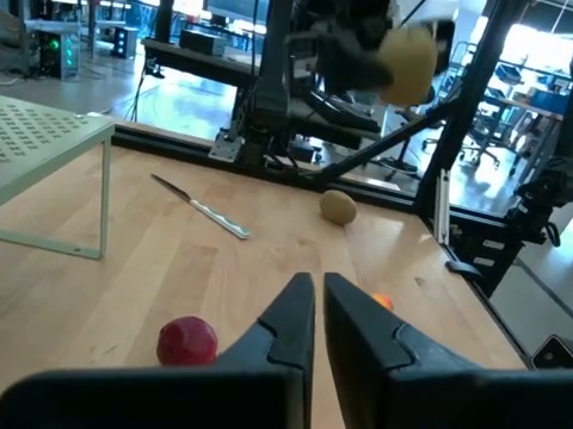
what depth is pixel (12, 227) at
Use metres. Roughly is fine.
0.43
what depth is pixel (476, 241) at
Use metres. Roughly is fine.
0.83
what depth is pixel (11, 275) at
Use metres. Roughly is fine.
0.37
